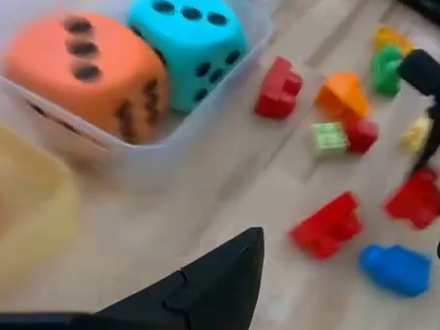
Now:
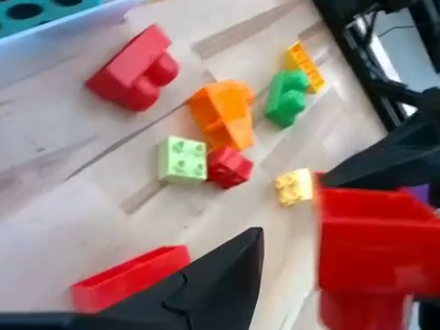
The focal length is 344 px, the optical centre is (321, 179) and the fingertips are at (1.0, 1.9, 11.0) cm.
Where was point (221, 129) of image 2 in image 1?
[346, 110]
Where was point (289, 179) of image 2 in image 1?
[413, 130]
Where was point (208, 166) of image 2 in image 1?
[347, 136]
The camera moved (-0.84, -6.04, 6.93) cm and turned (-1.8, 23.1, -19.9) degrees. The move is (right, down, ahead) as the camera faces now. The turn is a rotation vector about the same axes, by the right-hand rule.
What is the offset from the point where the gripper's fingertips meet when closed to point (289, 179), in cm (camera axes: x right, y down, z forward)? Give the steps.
Match in image 1: (413, 130)
Lens distortion: small
With the camera's turn undone = (413, 130) rotated by (1.8, -23.1, 19.9) degrees = (287, 130)
Shift in y = 130 - 179 = -49 px
Pixels from centre = 130 - 179 = -49 px
Depth = (focal length * move down - pixels from centre * move ahead) / shift = (344 * (-6.04) - (-49) * 6.93) / (-49) = (-2077.76 - (-339.57)) / (-49) = -1738.19 / (-49) = 35.5 cm
Right of the camera = (x - centre x) * depth / focal length = (289 - 321) * 35.5 / 344 = -3.3 cm
Down from the camera = (y - centre y) * depth / focal length = (179 - 179) * 35.5 / 344 = 0.0 cm
From the fingertips = (right, down, depth) - fingertips = (-3.3, 0.0, 35.5) - (1.0, 1.9, 11.0) = (-4.3, -1.9, 24.5) cm
Would the fingertips close on that exact spot? no
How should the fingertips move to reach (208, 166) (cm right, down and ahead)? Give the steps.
Match in image 1: (347, 136)
Lens distortion: small
With the camera's turn undone = (347, 136) rotated by (1.8, -23.1, 19.9) degrees = (223, 110)
Shift in y = 110 - 166 = -56 px
Pixels from centre = 110 - 179 = -69 px
Depth = (focal length * move down - pixels from centre * move ahead) / shift = (344 * (-6.04) - (-69) * 6.93) / (-56) = (-2077.76 - (-478.17)) / (-56) = -1599.59 / (-56) = 28.6 cm
Right of the camera = (x - centre x) * depth / focal length = (208 - 321) * 28.6 / 344 = -9.4 cm
Down from the camera = (y - centre y) * depth / focal length = (166 - 179) * 28.6 / 344 = -1.1 cm
From the fingertips = (right, down, depth) - fingertips = (-9.4, -1.1, 28.6) - (1.0, 1.9, 11.0) = (-10.4, -3.0, 17.6) cm
Would the fingertips close on that exact spot? no
